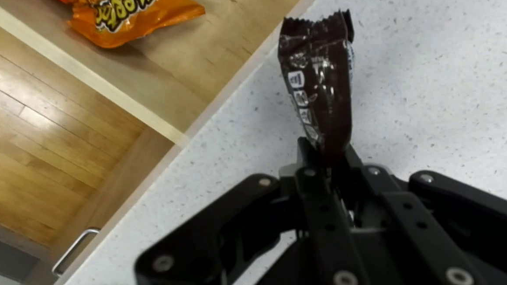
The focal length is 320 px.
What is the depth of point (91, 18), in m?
0.270
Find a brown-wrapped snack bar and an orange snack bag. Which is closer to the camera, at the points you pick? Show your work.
Brown-wrapped snack bar: at (316, 55), depth ≈ 12.2 cm
Orange snack bag: at (128, 2), depth ≈ 27.0 cm
Compare the depths: 12.2 < 27.0
Closer to the camera: brown-wrapped snack bar
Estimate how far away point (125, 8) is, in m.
0.271
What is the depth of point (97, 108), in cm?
113.1
